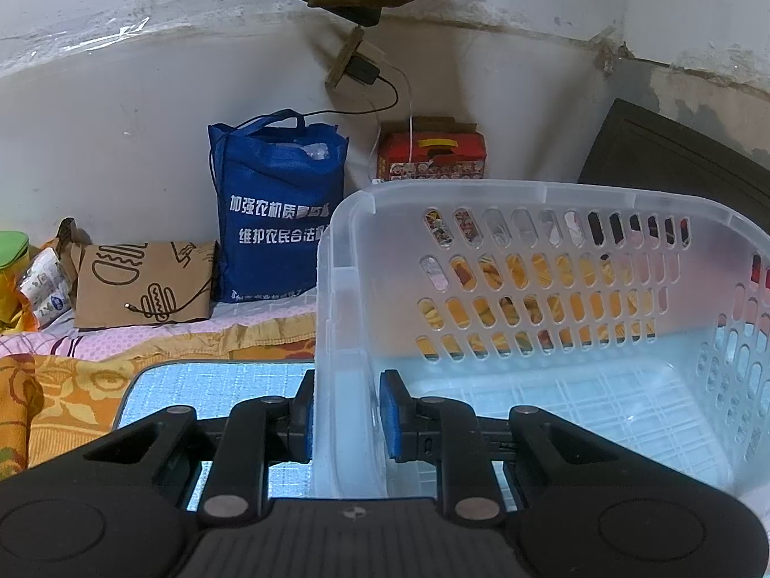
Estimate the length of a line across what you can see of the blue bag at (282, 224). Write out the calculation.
True size ≈ 36.2 cm
Opposite edges: (276, 112), (287, 296)
Apparent size = √((287 - 276)² + (296 - 112)²) = 184 px
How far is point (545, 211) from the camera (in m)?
0.198
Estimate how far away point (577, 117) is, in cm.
100.7
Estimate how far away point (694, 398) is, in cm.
23.2
